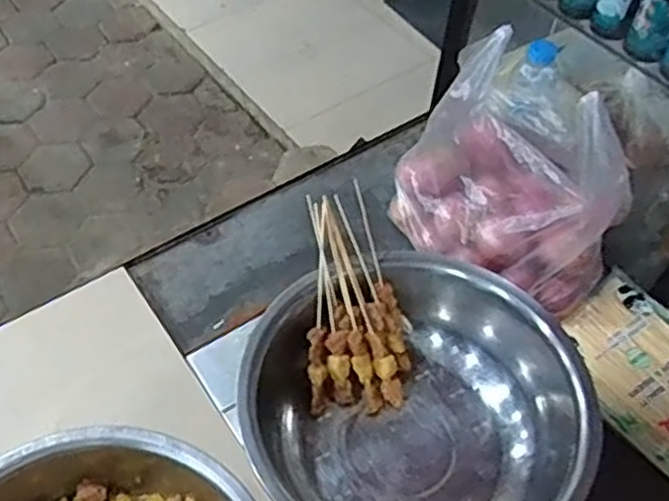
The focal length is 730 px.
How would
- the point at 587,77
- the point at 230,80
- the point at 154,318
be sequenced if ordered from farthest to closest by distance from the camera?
the point at 230,80
the point at 587,77
the point at 154,318

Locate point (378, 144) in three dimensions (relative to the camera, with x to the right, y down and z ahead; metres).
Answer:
(0.057, -0.141, 0.978)

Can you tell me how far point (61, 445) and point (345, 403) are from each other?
0.280 meters

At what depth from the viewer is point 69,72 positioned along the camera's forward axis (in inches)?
94.08

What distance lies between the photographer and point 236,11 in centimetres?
249.1

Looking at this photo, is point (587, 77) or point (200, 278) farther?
point (587, 77)

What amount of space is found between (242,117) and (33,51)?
83.4cm

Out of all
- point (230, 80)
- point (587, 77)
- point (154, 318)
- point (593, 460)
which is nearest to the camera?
point (593, 460)

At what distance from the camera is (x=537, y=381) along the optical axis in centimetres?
71.0

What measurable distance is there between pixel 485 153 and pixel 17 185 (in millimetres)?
1720

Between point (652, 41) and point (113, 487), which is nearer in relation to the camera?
point (113, 487)

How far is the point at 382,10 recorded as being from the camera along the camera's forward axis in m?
2.558

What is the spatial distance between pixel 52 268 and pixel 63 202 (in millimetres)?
257

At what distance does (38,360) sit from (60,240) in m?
1.302

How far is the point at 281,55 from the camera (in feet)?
7.713

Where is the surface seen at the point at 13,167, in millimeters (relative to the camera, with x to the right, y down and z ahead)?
(-980, -253, 2131)

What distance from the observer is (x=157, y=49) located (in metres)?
2.437

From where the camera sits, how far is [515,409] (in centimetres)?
70.7

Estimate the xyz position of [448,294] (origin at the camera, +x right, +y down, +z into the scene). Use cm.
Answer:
(10.9, 4.3, 73.2)

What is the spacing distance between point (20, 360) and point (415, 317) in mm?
422

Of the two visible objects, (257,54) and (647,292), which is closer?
(647,292)

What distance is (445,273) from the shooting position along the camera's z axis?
72.6 centimetres

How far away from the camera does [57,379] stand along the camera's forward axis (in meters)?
0.758
